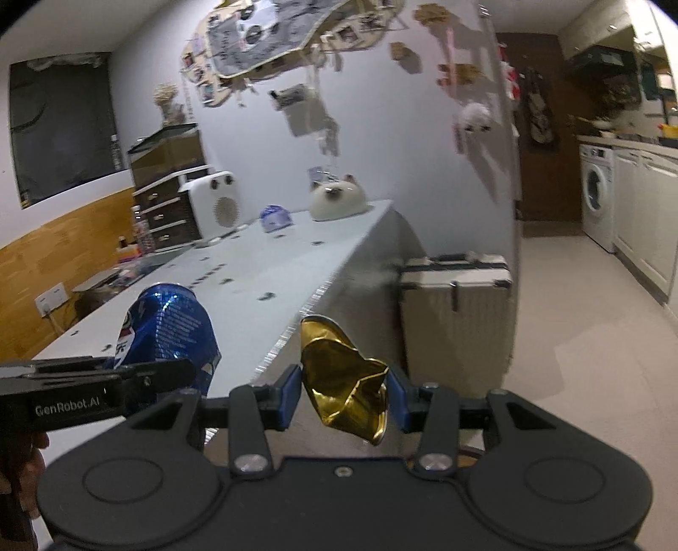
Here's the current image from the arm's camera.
- estimated depth of the crumpled gold metal can at column 345, row 382: 133 millimeters
- the spot at column 110, row 108 minus the spot at column 203, row 73 depth: 178 millimeters
- direct distance the spot at column 110, row 108–the crumpled gold metal can at column 345, row 382: 1986 millimeters
- measured depth of the spot at column 525, row 324: 1425 millimeters
- the spot at column 345, row 95 camera depth: 902 millimeters
- estimated depth of the spot at column 135, row 339: 169 millimeters
